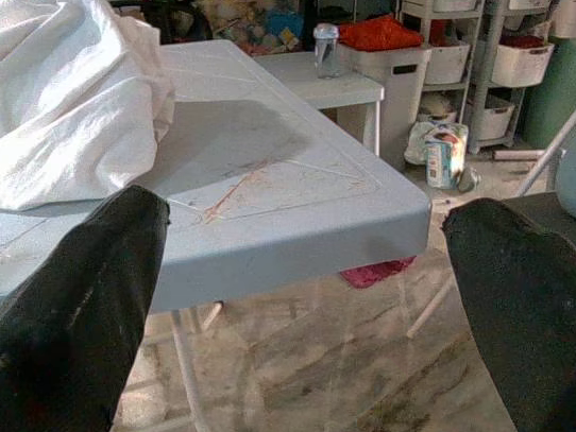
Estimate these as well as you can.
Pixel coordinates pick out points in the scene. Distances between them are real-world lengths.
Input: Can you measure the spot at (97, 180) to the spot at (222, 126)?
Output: Approximately 0.180 metres.
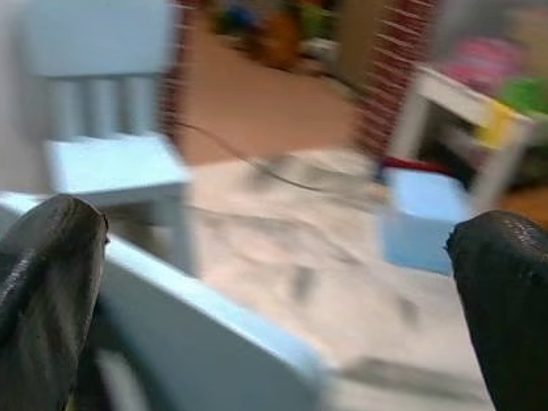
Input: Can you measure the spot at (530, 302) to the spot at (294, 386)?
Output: Approximately 0.331 metres.
